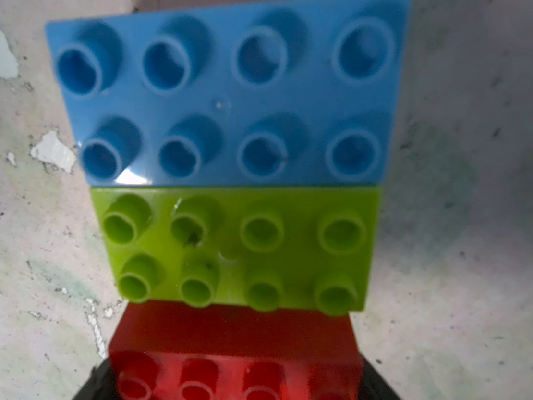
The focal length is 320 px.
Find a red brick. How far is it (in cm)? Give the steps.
Pixel: (237, 389)
Endpoints: (114, 366), (359, 385)
Size in the image = sqrt((359 - 114)**2 + (385 - 366)**2) = 246 px
Actual size ~ 6.1 cm
Depth = focal length * actual size / size in the image = 320 * 6.1 / 246 = 7.9 cm
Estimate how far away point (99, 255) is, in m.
0.137
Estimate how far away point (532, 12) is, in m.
0.079
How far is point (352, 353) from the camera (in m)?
0.077
